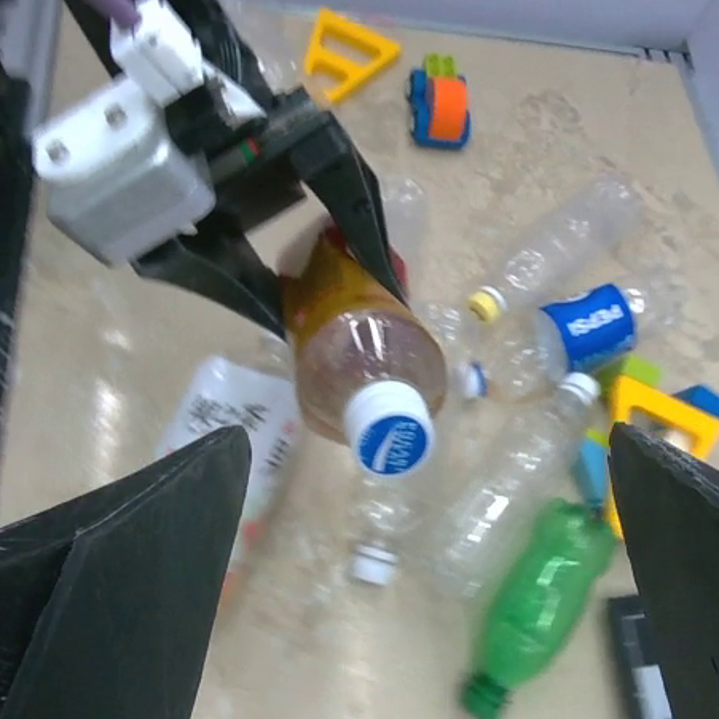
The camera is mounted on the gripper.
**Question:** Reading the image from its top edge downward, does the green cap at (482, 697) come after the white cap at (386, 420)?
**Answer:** yes

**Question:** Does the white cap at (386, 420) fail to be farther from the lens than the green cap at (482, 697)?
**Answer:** yes

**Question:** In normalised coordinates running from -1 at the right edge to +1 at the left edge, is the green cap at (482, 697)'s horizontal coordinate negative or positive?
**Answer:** negative

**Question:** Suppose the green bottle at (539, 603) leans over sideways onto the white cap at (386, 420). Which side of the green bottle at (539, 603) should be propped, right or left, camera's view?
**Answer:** left

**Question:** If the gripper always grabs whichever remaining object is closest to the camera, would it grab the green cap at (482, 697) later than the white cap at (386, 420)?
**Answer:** yes

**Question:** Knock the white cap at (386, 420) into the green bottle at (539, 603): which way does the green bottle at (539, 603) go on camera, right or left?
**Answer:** right

